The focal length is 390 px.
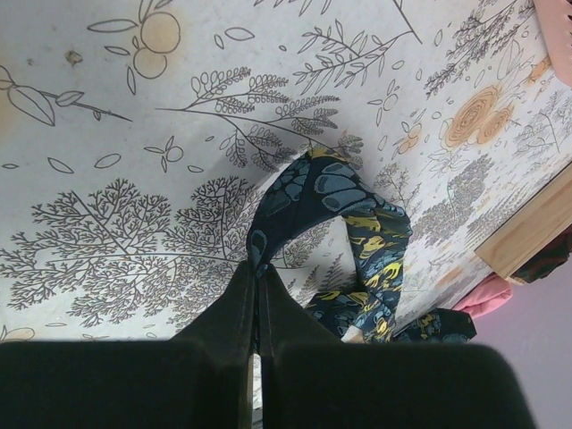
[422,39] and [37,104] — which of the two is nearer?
[37,104]

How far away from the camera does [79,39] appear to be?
81mm

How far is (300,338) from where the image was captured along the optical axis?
3.04 inches

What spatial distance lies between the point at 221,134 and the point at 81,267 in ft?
0.21

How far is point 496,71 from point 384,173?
76mm

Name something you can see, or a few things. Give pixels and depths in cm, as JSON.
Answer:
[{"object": "fabric", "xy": [331, 192], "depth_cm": 14.0}]

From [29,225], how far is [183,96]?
0.06 metres

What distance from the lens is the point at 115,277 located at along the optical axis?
139mm

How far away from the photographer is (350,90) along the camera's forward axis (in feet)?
0.48

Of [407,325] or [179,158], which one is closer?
[179,158]

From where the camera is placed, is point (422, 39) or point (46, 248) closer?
point (46, 248)

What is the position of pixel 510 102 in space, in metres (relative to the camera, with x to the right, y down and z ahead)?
(0.139, -0.069, 0.244)

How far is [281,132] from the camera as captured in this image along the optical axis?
0.14m

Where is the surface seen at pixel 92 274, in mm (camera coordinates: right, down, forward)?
(-69, 21, 131)

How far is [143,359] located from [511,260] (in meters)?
0.55

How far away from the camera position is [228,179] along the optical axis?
0.458 feet

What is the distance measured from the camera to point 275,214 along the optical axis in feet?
0.46

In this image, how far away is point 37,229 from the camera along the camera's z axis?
0.11 metres
